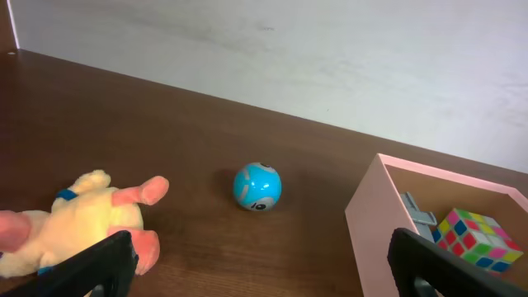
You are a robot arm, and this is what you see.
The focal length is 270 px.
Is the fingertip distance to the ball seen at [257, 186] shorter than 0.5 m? Yes.
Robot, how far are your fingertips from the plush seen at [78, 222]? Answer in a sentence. The gap from the gripper tips to the plush seen at [78, 222] is around 0.182 m.
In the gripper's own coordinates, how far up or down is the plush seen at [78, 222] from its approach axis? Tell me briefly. Move the gripper 0.069 m down.
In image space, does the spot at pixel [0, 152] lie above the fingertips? Yes.
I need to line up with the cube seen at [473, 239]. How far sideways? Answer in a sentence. The TCP must translate sideways to align with the cube seen at [473, 239], by 0.245 m right.
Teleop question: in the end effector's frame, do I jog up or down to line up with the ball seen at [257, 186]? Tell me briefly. Shift down.
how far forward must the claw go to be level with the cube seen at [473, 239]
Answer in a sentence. The along-axis distance from the fingertips to the cube seen at [473, 239] works out to 0.162 m.
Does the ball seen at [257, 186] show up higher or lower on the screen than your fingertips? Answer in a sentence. The ball seen at [257, 186] is higher in the photo.
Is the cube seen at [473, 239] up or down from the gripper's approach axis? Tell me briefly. The gripper should go down.
